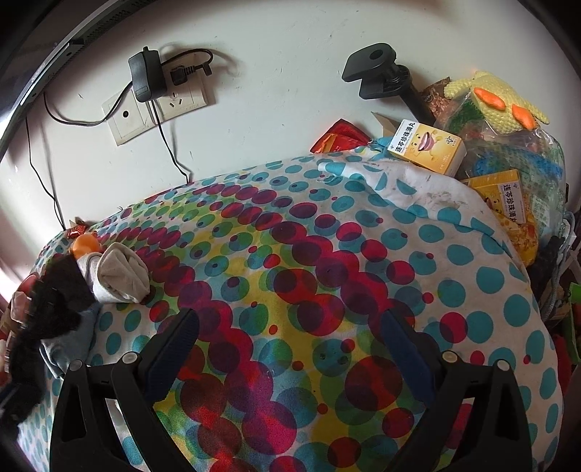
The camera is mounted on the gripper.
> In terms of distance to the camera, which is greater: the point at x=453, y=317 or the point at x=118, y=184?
The point at x=118, y=184.
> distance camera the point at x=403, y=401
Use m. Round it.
About 0.09 m.
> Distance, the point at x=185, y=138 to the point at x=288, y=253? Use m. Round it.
About 0.26 m.
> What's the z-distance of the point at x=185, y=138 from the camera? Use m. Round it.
About 0.29 m.
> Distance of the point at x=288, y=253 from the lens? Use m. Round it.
About 0.19 m.
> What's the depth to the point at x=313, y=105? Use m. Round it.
About 0.28 m.
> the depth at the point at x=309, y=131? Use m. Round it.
About 0.31 m.
